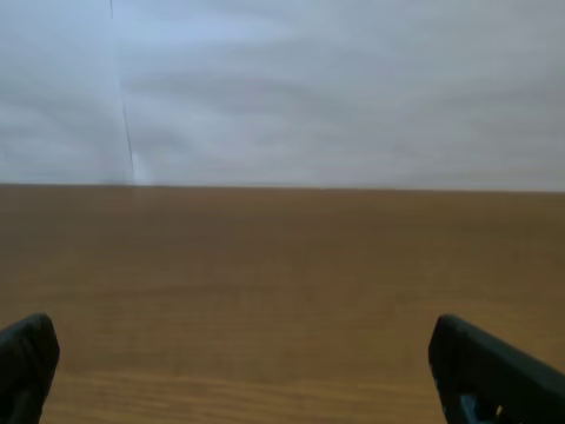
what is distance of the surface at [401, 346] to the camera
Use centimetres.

~35 centimetres

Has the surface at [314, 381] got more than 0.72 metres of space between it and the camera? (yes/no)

no

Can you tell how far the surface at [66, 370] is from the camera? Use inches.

~12 inches

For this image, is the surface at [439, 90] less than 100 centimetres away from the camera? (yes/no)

yes

